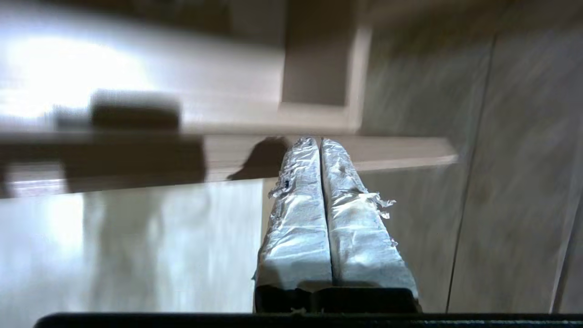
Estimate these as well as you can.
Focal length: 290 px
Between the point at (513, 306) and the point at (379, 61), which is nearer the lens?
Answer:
the point at (513, 306)
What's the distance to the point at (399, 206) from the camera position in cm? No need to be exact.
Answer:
about 38 cm
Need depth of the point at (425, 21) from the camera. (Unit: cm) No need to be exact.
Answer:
about 33 cm
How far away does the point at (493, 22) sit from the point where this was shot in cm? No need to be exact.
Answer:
about 28 cm
